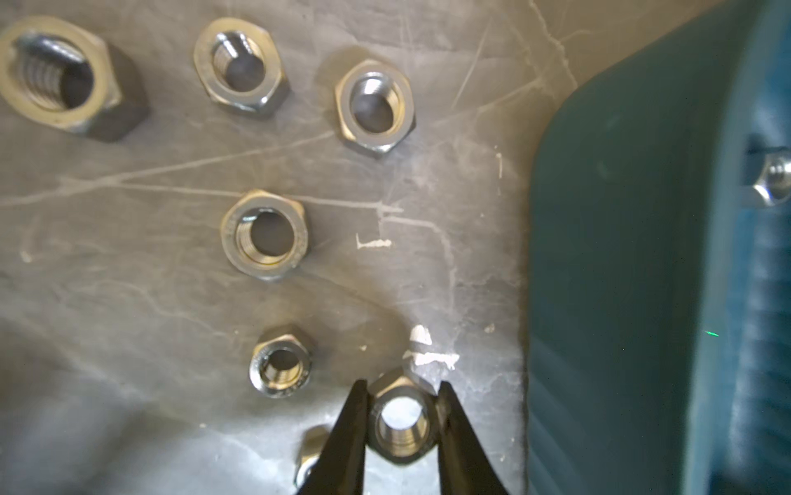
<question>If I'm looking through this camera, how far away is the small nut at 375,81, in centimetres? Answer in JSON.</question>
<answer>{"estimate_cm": 8.6}</answer>
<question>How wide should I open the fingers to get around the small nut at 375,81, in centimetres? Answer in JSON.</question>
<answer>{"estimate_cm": 2.4}</answer>
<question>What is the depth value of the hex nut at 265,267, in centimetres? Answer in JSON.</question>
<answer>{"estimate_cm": 8.3}</answer>
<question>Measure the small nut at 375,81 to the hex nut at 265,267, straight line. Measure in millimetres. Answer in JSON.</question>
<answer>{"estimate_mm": 63}</answer>
